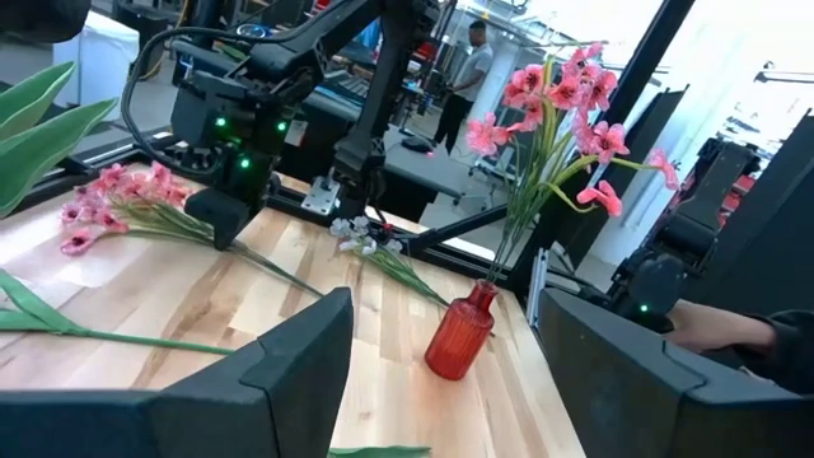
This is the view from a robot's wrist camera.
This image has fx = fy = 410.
- Would moving the gripper left in the camera's view bring it closer to the green leaf at (27, 99)?
- yes
- For someone facing the camera, would it be right to tell them the red vase at (459, 339) is on their left compared to the green leaf at (27, 99)?
- yes
- A scanner reads this picture one horizontal line at a time, beginning with the bottom line. Which of the green leaf at (27, 99) or the red vase at (459, 339) does it reach first?
- the red vase
